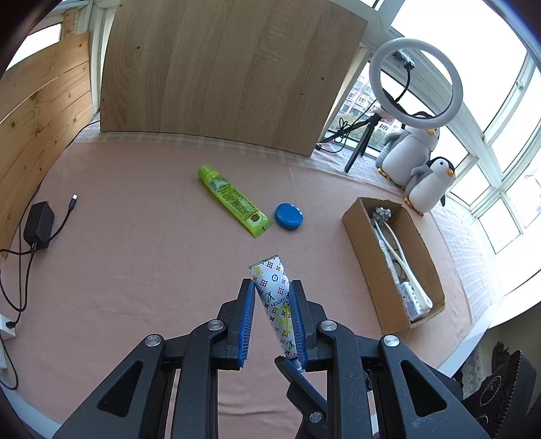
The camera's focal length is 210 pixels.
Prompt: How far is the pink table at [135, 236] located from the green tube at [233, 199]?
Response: About 16.5 centimeters.

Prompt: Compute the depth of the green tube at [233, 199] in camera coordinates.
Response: About 33.0 centimeters.

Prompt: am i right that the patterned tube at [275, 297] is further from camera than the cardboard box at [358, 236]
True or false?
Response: False.

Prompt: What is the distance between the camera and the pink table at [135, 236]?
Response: About 24.9 centimeters.

